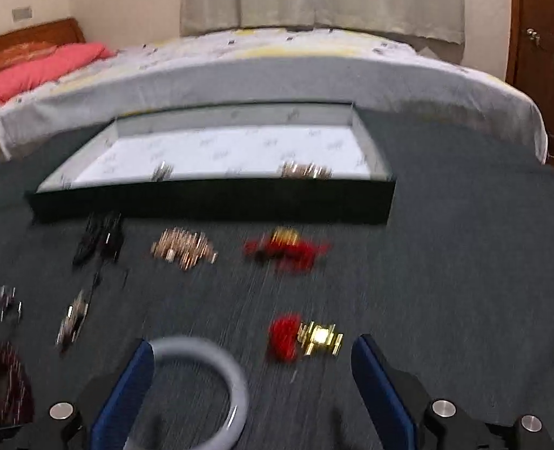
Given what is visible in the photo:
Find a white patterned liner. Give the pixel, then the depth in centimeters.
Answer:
(248, 147), 35.9 centimeters

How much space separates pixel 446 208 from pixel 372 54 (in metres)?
0.47

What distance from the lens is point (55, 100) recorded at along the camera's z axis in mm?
631

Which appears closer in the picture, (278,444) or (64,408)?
(64,408)

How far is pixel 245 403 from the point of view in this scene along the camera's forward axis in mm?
126

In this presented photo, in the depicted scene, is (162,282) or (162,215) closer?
(162,282)

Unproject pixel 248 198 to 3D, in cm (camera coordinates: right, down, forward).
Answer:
(-2.1, -1.9, 23.8)

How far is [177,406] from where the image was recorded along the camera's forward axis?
0.13 meters

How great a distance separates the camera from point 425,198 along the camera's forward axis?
27.1 centimetres

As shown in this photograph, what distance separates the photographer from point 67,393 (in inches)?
5.14

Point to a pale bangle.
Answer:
[189, 407]

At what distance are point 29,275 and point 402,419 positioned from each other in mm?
264

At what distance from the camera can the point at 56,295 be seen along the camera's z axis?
0.618ft

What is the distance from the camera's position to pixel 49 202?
0.25 metres

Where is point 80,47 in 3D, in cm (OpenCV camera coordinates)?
(-97.1, -94.6, 130.2)

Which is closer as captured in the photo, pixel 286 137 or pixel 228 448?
pixel 228 448

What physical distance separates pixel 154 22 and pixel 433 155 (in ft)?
6.88

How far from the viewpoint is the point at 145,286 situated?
0.20 m

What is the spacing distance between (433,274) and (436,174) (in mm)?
153
